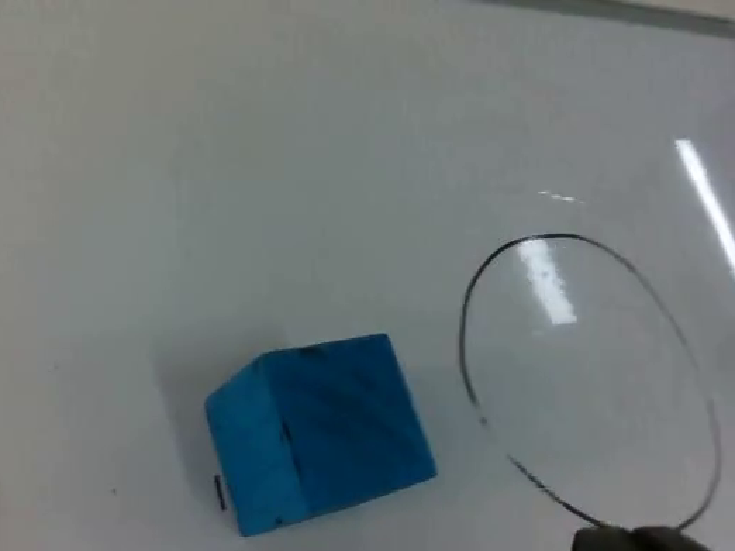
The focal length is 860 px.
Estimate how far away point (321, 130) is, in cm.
38.7
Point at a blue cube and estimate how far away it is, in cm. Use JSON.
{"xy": [317, 430], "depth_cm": 25.9}
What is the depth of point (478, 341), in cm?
37.8
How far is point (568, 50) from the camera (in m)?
0.50
